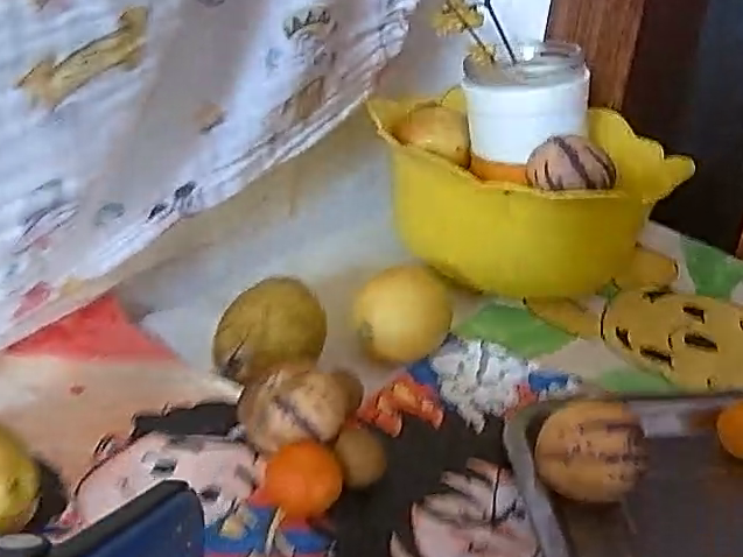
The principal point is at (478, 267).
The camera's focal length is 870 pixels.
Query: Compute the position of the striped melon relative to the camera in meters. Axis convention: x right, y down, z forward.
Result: (0.050, 0.076, 0.381)
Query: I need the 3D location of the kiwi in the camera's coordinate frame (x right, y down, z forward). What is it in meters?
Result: (-0.053, 0.079, 0.379)
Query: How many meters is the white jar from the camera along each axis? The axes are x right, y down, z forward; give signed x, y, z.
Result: (0.029, -0.104, 0.519)
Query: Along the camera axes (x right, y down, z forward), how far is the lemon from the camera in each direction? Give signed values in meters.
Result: (-0.041, 0.019, 0.467)
